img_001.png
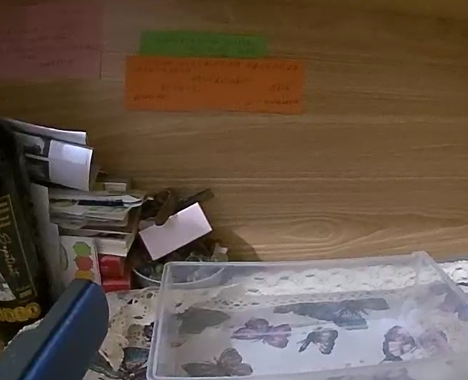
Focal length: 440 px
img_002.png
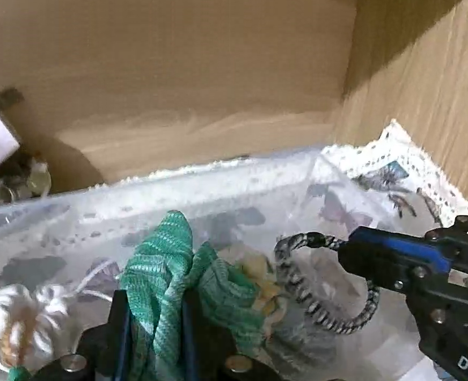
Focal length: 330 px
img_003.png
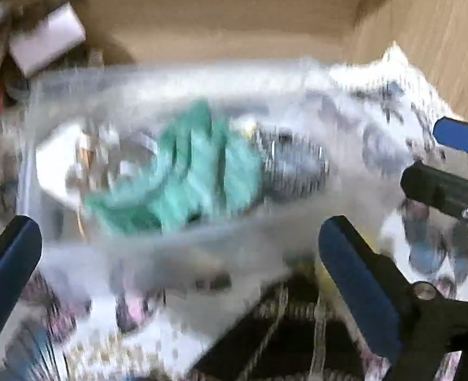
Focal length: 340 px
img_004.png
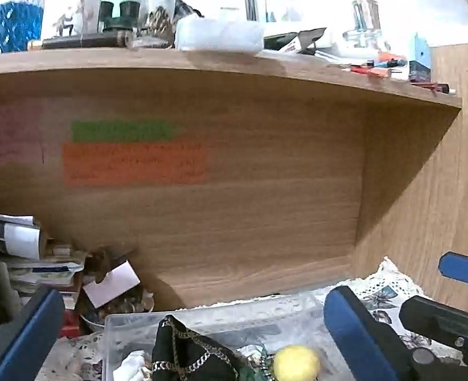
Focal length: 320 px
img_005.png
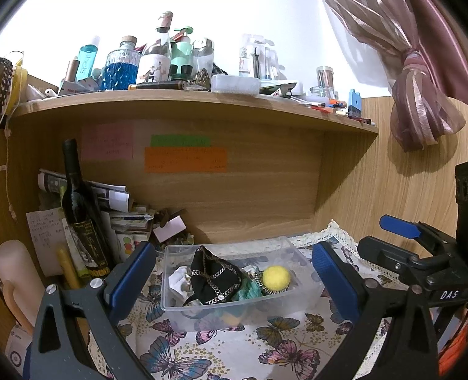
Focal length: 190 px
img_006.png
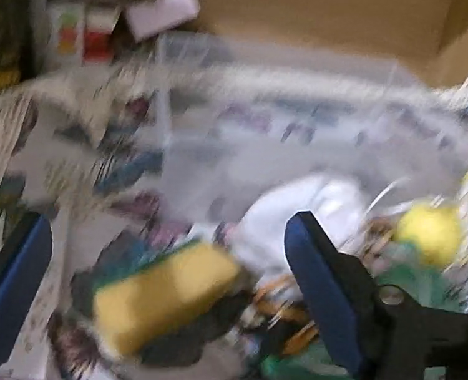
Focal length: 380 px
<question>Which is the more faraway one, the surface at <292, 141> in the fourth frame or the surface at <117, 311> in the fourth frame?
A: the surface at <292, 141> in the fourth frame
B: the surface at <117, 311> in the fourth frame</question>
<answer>A</answer>
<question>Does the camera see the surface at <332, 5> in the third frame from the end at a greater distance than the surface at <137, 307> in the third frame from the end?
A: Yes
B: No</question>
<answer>A</answer>
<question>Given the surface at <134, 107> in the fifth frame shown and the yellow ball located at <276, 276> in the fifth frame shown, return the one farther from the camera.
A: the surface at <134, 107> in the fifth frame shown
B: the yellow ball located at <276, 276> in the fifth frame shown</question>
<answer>B</answer>
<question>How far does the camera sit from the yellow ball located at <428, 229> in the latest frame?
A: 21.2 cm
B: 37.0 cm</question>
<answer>A</answer>
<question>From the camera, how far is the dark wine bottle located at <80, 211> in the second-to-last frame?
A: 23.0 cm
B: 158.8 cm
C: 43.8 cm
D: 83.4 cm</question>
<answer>A</answer>
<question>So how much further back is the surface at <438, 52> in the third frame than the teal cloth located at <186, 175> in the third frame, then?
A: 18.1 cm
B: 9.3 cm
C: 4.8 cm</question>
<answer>A</answer>
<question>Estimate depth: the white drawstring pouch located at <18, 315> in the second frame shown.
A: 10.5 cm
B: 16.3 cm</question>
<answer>A</answer>
